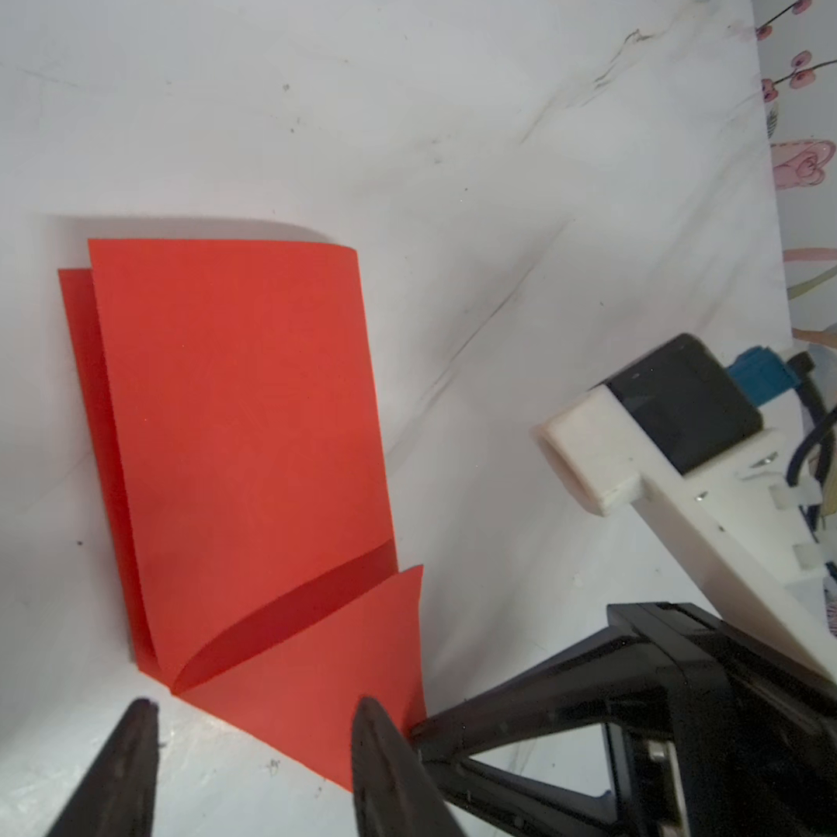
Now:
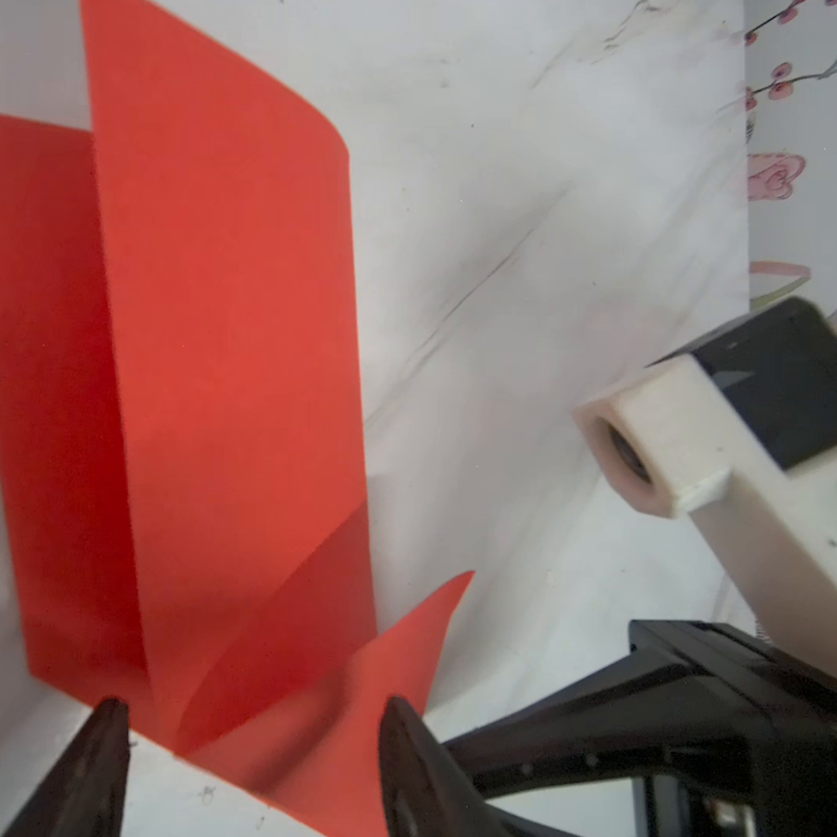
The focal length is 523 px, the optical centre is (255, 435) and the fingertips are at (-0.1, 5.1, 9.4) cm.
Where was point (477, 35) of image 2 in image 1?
[465, 111]
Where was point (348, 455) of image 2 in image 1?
[368, 490]
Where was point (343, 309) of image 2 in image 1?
[357, 372]
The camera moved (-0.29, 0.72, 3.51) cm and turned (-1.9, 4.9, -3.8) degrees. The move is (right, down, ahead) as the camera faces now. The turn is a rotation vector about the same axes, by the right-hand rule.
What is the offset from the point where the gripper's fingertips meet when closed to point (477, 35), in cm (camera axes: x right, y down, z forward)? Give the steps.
In image 1: (465, 111)
Lens distortion: small
Corrected for the turn = (465, 111) rotated by (1.9, -4.9, 3.8) degrees = (439, 111)
Parallax in y = 111 - 35 = 76 px
Pixels from centre = 111 - 435 = -324 px
Depth = (focal length * move down - pixels from centre * move ahead) / parallax = (523 * 0.72 - (-324) * 3.51) / 76 = (376.56 - (-1137.24)) / 76 = 1513.8 / 76 = 19.9 cm
Right of the camera: about 8.5 cm
Down from the camera: about -14.2 cm
Offset = (right, down, depth) - fingertips = (8.5, -14.2, 19.9) - (-0.1, 5.1, 9.4) = (8.6, -19.3, 10.5) cm
Is that point where the fingertips would close? no
